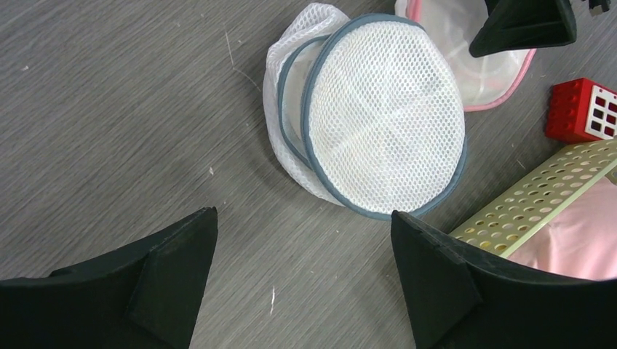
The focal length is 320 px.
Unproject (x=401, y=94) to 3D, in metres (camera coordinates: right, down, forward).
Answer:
(0.079, -0.069, 0.266)

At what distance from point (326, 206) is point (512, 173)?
0.228 m

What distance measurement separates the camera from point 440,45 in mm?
290

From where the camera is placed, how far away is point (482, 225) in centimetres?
30.2

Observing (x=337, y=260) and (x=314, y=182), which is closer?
(x=314, y=182)

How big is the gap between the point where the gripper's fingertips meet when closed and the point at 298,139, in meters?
0.087

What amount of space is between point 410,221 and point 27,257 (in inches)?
10.34

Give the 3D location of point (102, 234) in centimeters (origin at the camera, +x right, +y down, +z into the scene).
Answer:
(-15.6, 4.4, 23.5)

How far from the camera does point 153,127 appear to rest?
24.5 centimetres

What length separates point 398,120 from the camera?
0.264 metres

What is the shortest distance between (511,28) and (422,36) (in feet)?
0.226

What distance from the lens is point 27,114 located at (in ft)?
0.724

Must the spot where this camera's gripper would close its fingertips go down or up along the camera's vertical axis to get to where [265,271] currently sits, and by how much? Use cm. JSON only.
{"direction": "down", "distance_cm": 6.4}

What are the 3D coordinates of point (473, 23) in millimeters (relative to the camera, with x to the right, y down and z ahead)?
(153, -142, 289)

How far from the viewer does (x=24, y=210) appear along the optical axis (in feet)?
0.724

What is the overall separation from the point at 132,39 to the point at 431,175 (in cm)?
26.2

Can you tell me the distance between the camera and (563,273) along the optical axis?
0.281 meters

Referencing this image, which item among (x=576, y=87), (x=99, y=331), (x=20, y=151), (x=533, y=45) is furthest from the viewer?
(x=576, y=87)

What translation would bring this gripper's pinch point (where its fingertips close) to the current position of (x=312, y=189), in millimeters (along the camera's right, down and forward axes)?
(6, -8, 94)

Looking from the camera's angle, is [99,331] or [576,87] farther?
[576,87]

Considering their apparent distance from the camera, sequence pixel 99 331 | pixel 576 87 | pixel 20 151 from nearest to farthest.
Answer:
1. pixel 99 331
2. pixel 20 151
3. pixel 576 87

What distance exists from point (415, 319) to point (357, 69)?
186 millimetres

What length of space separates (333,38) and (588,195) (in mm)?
304

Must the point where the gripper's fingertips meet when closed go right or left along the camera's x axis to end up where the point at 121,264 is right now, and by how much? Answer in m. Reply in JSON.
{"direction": "left", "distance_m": 0.045}

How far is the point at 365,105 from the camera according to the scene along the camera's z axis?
25.1cm

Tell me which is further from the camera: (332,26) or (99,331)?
(332,26)

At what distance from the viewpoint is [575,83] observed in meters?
0.350
